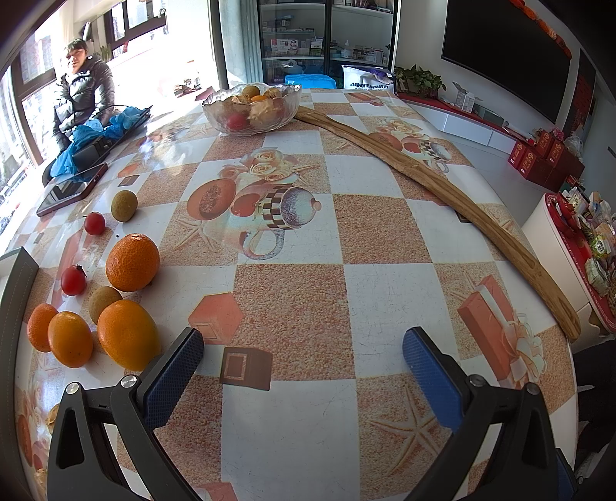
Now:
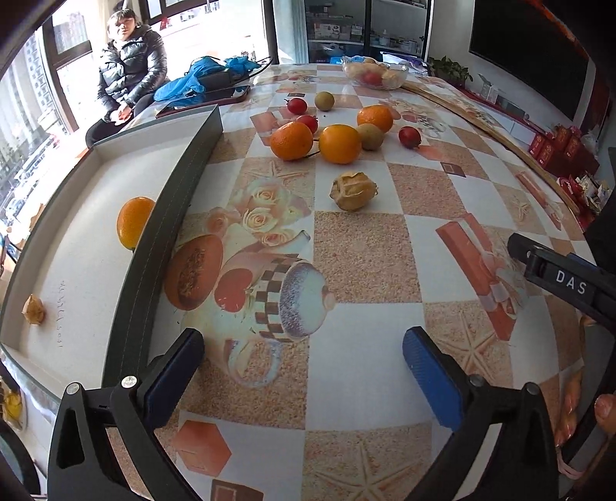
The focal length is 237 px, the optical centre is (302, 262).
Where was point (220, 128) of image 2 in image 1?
[38, 268]
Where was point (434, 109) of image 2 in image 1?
[329, 157]
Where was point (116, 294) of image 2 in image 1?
out of view
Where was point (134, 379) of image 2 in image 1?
on the gripper
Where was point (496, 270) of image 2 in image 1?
out of view
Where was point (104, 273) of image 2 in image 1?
out of view
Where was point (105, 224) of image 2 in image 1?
out of view
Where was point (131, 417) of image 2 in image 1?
on the gripper
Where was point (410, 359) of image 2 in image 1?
on the gripper
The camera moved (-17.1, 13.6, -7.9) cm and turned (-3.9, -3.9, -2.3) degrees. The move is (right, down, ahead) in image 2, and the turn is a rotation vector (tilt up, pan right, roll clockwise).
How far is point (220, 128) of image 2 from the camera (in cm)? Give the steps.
In image 1: (38, 268)
Lens distortion: too large to triangulate
Depth ≈ 22.1 cm
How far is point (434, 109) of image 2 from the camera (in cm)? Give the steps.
In image 1: (329, 157)
Lens distortion: too large to triangulate
Depth ≈ 28.3 cm
